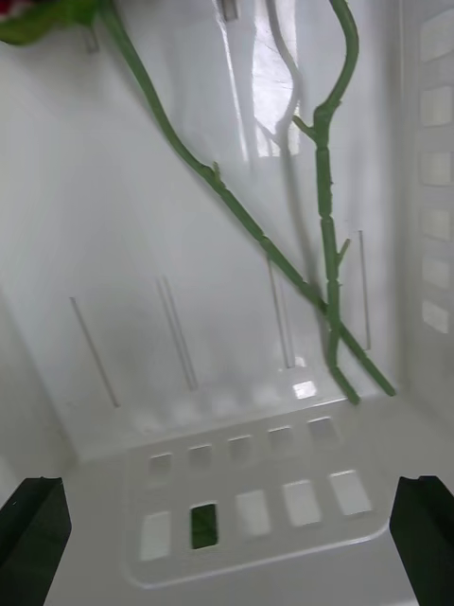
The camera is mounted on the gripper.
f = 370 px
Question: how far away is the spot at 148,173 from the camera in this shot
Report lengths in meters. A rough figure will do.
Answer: Around 0.18 meters.

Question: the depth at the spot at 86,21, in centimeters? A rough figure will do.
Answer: The spot at 86,21 sits about 15 centimeters away.

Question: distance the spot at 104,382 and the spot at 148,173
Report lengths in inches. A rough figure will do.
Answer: roughly 5 inches

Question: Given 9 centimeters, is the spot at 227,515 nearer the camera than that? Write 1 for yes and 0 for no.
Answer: 0

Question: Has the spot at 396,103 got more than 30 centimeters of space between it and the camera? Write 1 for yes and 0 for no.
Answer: 0

